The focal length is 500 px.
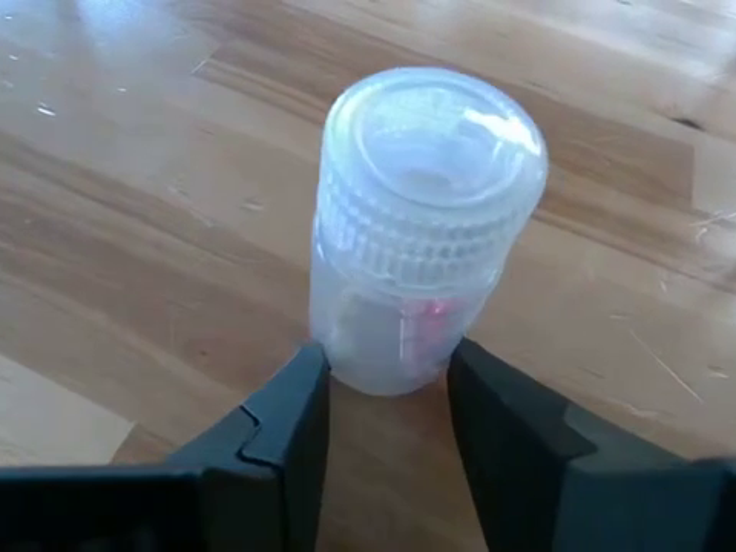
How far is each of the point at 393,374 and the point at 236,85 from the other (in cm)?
12.1

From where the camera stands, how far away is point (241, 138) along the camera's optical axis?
156 millimetres

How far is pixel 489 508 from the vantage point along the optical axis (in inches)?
3.26

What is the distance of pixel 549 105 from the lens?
0.632 ft

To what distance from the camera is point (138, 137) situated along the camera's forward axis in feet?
0.491

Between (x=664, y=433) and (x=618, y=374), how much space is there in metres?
0.016

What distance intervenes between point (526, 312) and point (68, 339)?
0.375ft

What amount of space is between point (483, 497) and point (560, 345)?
0.058 metres

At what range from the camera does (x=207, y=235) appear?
0.133 meters

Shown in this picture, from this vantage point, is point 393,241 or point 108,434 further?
point 108,434

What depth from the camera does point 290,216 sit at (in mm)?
141

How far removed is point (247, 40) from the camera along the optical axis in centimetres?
18.7

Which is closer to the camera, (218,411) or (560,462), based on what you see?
(560,462)

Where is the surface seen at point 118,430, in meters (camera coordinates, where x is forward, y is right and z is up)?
(0.101, -0.052, -0.032)

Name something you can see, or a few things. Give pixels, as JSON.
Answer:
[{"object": "upright clear pill bottle", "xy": [428, 230]}]

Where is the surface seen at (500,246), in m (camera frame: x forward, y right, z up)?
(0.075, 0.020, 0.004)

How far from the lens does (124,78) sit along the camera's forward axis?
16.4 centimetres

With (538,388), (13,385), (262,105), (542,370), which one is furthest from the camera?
(262,105)
